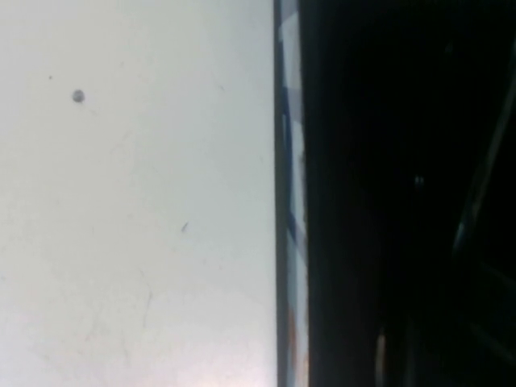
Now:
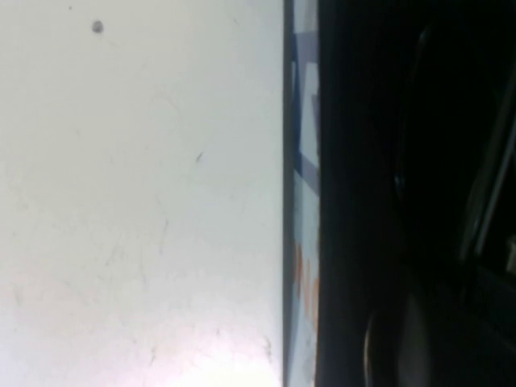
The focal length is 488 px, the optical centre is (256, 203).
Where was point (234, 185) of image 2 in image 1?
[222, 255]
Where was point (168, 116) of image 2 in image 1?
[151, 185]
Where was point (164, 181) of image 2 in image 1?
[148, 251]
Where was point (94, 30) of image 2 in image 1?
[75, 99]
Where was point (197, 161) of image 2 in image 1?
[183, 231]
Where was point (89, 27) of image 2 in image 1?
[69, 96]
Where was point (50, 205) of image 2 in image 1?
[28, 277]
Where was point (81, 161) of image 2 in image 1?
[61, 232]
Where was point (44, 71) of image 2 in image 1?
[23, 141]
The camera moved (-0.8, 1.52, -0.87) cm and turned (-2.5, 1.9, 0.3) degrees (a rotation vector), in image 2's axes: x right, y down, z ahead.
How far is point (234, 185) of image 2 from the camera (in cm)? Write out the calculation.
Match in image 1: (222, 255)
Lens distortion: small
With the camera's turn undone = (222, 255) rotated by (2.5, -1.9, -0.3) degrees = (206, 234)
Disparity in y = 234 − 185 = 49 px
Pixels from centre = 234 − 203 = 31 px
Depth = (focal length × move down − pixels from centre × move ahead) ÷ disparity = (488 × 1.52 − 31 × (-0.87)) ÷ 49 = (741.76 − (-26.97)) ÷ 49 = 768.73 ÷ 49 = 15.7 cm
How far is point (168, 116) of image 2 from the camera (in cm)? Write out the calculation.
Match in image 1: (151, 185)
Lens distortion: small
With the camera's turn undone = (151, 185) rotated by (2.5, -1.9, -0.3) degrees = (133, 164)
Disparity in y = 164 − 116 = 48 px
Pixels from centre = 164 − 203 = -39 px
Depth = (focal length × move down − pixels from centre × move ahead) ÷ disparity = (488 × 1.52 − (-39) × (-0.87)) ÷ 48 = (741.76 − 33.93) ÷ 48 = 707.83 ÷ 48 = 14.7 cm
